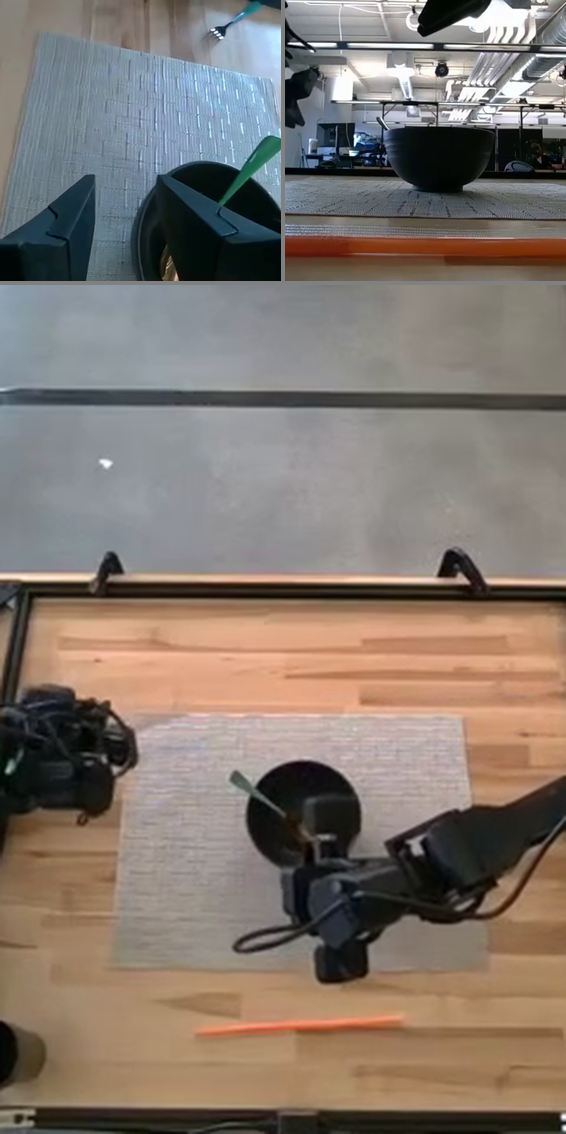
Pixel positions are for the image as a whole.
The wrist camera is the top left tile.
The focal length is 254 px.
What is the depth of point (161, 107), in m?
0.332
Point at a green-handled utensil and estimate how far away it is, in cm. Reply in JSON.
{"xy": [253, 169], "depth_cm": 22.8}
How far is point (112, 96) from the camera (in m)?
0.320
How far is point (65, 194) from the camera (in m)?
0.084
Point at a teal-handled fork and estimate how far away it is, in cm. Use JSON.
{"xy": [229, 22], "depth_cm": 42.9}
